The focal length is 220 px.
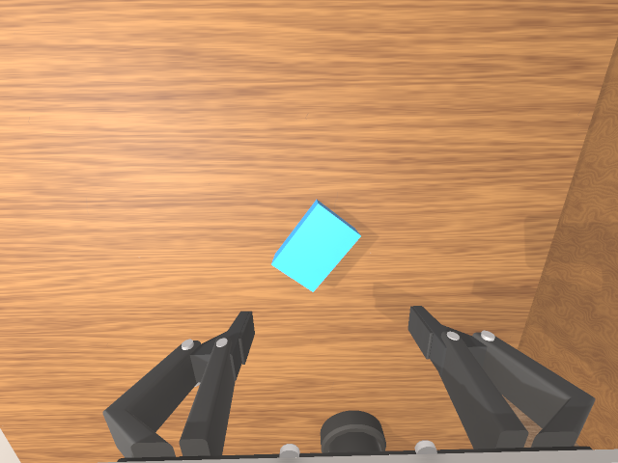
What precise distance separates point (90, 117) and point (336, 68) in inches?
8.78

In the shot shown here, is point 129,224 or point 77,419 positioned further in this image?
point 77,419

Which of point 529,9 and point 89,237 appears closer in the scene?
point 529,9

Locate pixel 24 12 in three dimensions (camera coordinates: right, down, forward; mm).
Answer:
(-226, -175, 172)

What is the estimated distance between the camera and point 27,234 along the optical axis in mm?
224

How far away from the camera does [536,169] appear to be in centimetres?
21.1

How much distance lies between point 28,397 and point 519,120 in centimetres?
65.9

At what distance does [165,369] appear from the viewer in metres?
0.083

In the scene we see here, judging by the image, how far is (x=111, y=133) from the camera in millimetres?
198

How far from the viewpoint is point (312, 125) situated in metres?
0.198

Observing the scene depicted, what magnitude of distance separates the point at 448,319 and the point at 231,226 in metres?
0.275

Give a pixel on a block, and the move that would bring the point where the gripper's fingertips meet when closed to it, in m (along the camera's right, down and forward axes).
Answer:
(315, 246), offset (-0.007, -0.036, 0.081)

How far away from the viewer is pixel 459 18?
177 millimetres

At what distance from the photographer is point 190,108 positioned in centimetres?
19.3

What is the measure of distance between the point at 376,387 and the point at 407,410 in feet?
0.215

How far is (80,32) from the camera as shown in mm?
176

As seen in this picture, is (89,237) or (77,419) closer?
(89,237)

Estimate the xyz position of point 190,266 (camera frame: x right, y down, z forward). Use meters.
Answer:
(-0.129, 0.039, 0.236)
